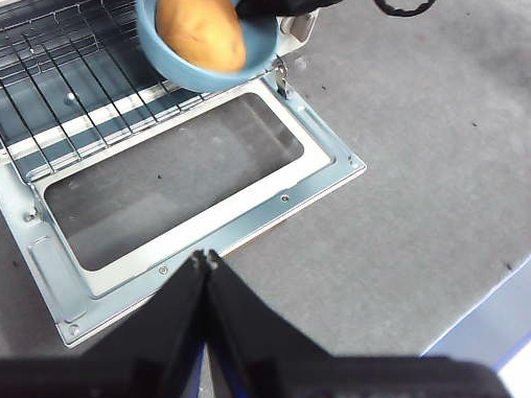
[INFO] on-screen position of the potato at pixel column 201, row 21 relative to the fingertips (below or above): Above.
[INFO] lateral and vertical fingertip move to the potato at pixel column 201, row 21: 0 cm left and 5 cm up.
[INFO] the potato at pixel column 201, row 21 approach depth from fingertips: 30 cm.
